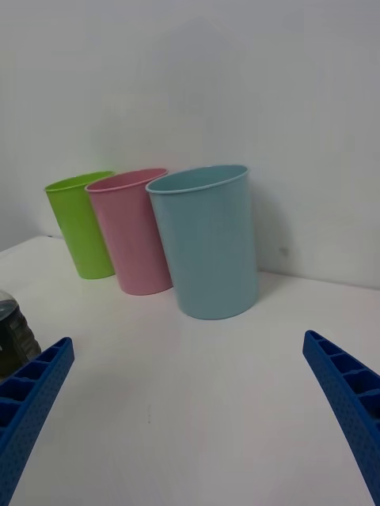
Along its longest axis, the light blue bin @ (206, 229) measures 0.26 m.
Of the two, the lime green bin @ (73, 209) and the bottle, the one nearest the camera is the bottle.
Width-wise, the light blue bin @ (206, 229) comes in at 0.14 m.
